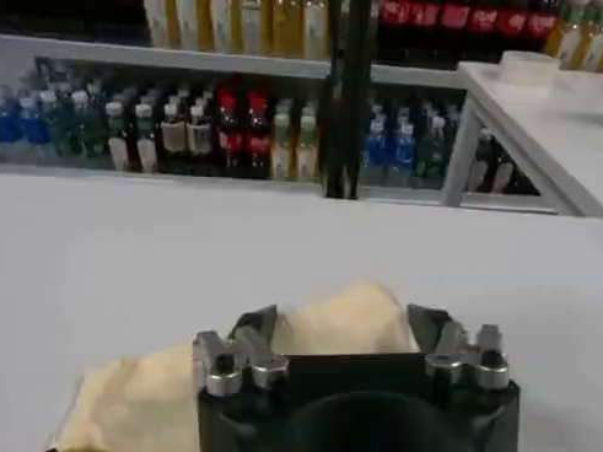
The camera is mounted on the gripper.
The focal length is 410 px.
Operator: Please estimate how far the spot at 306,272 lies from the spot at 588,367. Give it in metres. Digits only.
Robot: 0.168
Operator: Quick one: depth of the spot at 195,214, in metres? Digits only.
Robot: 0.308
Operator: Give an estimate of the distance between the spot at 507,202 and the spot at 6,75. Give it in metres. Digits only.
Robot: 1.475
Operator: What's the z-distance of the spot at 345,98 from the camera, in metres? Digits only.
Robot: 0.939
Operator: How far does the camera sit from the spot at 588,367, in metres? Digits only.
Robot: 0.204
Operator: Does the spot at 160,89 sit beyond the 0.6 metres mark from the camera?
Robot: yes
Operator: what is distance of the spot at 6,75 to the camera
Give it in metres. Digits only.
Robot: 1.219
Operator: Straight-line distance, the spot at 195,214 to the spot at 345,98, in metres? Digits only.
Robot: 0.715
